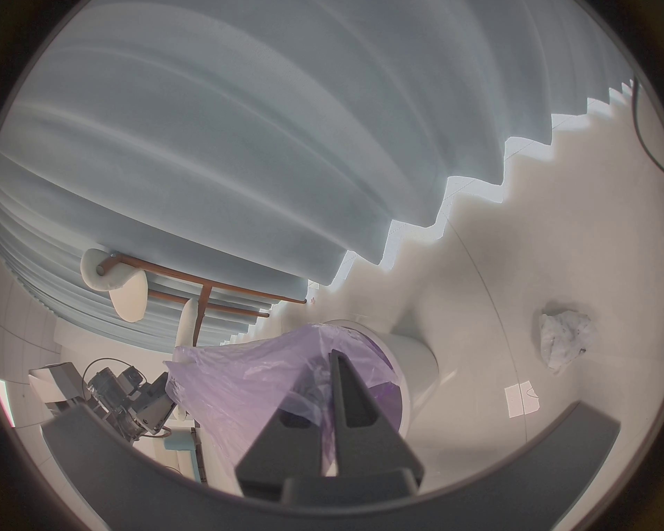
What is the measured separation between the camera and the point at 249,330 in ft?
3.595

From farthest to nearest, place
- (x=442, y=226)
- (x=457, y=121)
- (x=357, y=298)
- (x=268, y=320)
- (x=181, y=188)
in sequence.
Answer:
(x=268, y=320)
(x=357, y=298)
(x=442, y=226)
(x=181, y=188)
(x=457, y=121)

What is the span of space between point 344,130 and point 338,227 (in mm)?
190

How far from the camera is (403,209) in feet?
1.225

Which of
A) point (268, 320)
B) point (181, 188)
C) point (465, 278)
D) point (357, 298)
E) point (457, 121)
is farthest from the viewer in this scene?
point (268, 320)

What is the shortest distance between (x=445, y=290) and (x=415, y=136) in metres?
0.329

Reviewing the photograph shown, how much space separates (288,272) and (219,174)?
13.14 inches

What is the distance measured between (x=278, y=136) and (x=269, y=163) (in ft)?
0.170

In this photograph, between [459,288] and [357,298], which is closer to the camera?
[459,288]

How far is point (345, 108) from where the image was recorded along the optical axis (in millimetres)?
176

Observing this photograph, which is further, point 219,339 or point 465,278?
point 219,339

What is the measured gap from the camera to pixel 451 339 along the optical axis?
332 millimetres

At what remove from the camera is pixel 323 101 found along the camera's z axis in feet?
0.552

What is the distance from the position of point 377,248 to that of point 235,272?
16.68 inches

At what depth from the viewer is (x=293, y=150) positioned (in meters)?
0.275

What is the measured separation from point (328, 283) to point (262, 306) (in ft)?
1.408

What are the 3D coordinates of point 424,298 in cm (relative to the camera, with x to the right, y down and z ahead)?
(22.7, 8.0, 40.8)

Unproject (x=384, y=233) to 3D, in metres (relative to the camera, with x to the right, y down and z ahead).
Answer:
(0.143, -0.086, 0.477)

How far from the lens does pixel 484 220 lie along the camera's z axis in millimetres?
345

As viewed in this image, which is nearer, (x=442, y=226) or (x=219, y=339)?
(x=442, y=226)

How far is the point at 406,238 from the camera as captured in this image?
49.1 centimetres

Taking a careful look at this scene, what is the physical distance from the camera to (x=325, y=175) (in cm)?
32.2

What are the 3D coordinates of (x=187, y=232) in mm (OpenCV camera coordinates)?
(-310, -71, 320)
